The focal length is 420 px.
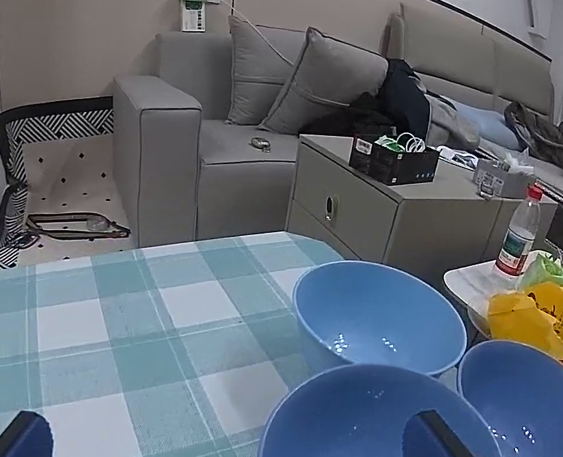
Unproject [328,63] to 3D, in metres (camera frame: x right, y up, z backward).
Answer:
(0.184, 0.605, -1.451)

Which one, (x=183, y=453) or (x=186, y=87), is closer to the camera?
(x=183, y=453)

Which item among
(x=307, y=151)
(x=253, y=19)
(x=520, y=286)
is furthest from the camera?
(x=253, y=19)

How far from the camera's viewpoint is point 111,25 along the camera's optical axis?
1.557 metres

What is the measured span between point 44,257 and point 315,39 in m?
1.210

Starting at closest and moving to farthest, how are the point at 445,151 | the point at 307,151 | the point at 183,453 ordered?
the point at 183,453, the point at 307,151, the point at 445,151

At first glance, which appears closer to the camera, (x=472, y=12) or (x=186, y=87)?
(x=186, y=87)

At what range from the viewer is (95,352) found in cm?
37.6

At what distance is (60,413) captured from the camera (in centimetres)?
30.0

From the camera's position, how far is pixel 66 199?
1.684 meters

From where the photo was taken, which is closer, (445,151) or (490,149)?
(445,151)

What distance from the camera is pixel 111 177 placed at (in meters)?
1.842

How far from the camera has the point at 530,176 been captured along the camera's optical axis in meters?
0.999

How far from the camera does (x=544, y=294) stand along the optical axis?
0.708 meters

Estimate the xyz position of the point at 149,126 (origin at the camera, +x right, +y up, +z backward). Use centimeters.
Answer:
(-35.3, 28.9, -109.7)

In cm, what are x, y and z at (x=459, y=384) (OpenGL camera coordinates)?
(14.4, -11.7, -29.4)

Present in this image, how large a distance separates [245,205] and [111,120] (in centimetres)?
85.2

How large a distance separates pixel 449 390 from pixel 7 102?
190.7 cm

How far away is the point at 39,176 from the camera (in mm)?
1679

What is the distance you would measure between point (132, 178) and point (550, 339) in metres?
1.195

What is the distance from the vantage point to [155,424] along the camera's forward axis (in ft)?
1.033

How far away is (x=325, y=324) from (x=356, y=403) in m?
0.135

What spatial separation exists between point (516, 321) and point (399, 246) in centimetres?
30.7
